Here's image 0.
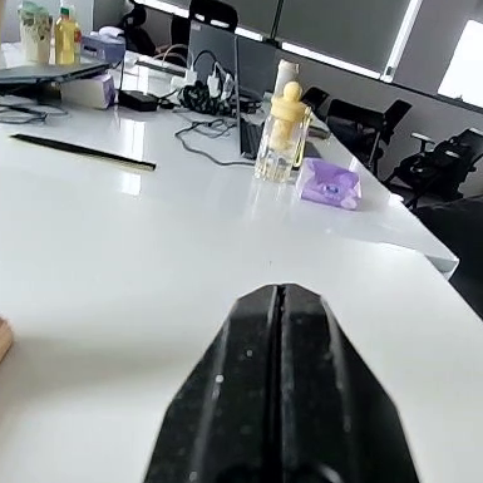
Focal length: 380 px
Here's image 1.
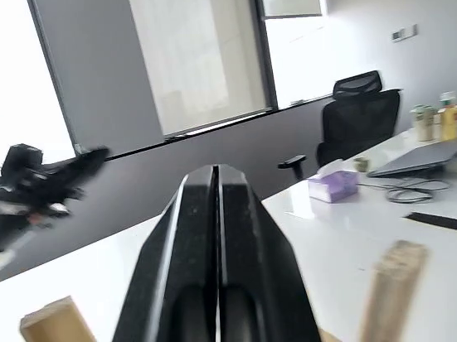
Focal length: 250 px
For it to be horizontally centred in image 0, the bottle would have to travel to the right.
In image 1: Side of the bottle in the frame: right.
